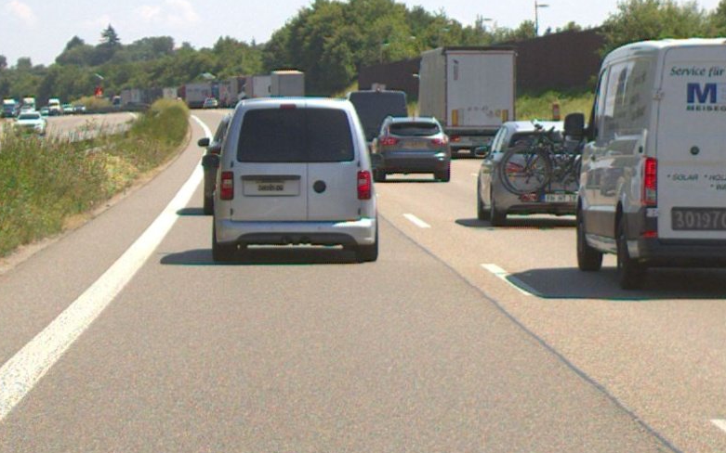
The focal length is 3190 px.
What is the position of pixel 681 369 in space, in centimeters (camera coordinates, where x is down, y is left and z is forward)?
(88, -198, 1982)

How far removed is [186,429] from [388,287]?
12.9m

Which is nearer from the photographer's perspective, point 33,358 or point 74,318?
point 33,358

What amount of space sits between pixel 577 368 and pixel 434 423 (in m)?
3.91

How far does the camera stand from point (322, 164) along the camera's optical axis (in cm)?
3275

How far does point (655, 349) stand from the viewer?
21561mm

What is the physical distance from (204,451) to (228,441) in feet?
1.85

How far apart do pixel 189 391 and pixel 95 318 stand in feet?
20.9

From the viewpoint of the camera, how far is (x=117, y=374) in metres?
19.2

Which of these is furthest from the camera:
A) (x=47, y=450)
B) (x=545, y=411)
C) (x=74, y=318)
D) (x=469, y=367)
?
(x=74, y=318)

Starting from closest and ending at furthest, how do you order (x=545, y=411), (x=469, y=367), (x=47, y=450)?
(x=47, y=450) → (x=545, y=411) → (x=469, y=367)

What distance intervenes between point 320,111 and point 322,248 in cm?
140

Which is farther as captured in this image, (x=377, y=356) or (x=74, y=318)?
(x=74, y=318)

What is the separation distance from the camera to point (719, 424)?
1638 cm

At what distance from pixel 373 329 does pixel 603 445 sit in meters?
8.15

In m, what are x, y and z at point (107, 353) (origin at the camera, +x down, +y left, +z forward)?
(0.83, 1.68, 20.96)

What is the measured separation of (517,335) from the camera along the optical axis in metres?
22.8

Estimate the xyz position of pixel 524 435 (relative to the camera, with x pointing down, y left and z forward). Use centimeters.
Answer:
(102, -79, 1566)

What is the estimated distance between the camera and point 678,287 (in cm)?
2806

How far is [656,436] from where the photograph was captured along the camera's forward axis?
15724mm

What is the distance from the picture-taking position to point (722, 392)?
18.3 meters

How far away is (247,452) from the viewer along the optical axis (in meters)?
14.9

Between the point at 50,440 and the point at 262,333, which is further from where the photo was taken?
the point at 262,333
